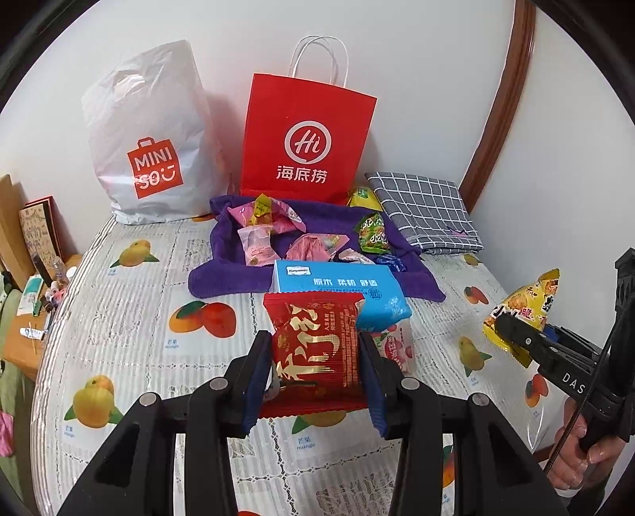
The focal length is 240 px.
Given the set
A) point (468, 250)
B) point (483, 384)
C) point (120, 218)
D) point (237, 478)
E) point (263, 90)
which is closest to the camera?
point (237, 478)

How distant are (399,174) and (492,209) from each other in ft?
1.158

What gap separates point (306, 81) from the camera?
1.014ft

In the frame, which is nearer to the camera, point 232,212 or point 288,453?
point 288,453

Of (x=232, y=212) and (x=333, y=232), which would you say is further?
(x=333, y=232)

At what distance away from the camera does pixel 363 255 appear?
1.399ft

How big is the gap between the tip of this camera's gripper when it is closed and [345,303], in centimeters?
2.9

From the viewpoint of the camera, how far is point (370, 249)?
0.426 meters

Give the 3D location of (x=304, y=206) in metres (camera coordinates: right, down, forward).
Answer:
(-0.015, -0.136, 0.467)

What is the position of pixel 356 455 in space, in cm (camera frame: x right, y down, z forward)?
(4.2, 16.9, 18.3)

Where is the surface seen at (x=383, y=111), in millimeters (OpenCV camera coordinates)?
(167, -386, 463)

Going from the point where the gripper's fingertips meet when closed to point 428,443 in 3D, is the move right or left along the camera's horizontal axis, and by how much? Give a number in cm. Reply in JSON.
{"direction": "right", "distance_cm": 3.0}

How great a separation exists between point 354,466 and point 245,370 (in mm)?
182

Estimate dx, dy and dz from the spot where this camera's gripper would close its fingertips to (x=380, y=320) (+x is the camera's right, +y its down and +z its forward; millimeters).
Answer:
(76, 15, 131)

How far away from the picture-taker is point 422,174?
2.000 ft

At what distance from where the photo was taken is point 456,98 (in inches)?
17.52

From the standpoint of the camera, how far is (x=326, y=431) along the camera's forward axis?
19.8 centimetres

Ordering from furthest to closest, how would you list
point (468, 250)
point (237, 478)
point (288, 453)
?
point (468, 250) > point (288, 453) > point (237, 478)

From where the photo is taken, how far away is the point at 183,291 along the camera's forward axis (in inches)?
11.20

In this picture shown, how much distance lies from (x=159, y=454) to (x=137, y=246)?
381 mm

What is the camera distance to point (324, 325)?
0.351 feet

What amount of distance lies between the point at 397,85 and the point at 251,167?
39.3cm

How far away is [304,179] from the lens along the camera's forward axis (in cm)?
44.1

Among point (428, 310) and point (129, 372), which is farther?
point (428, 310)

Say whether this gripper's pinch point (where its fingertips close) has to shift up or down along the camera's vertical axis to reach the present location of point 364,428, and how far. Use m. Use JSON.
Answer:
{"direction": "down", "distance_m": 0.117}

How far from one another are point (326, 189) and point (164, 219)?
1.053 ft

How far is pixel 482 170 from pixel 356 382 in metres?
0.814
